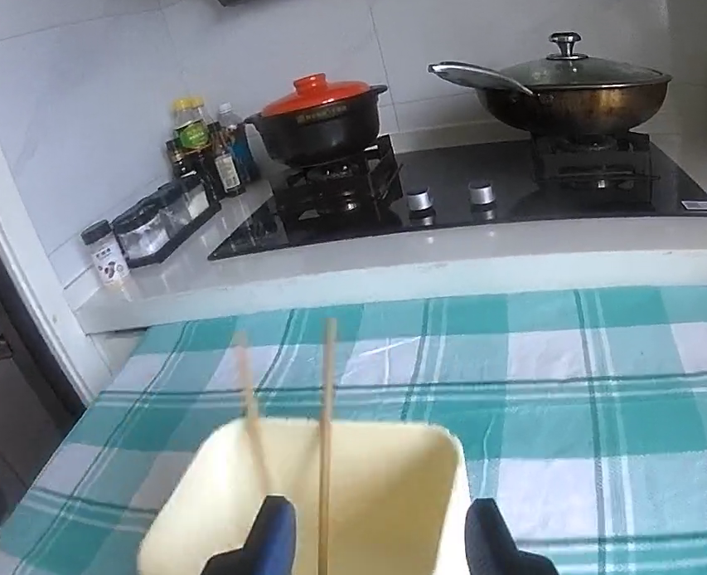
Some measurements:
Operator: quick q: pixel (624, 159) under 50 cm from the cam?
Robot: No.
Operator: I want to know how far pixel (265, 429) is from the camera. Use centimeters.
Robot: Roughly 30.3 cm.
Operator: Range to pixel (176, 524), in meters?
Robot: Roughly 0.252 m.
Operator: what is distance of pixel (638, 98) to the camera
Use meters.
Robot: Roughly 0.603 m.
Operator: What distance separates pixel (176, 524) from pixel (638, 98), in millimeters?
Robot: Roughly 732 mm.
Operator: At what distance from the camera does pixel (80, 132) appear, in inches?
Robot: Roughly 32.6 in.
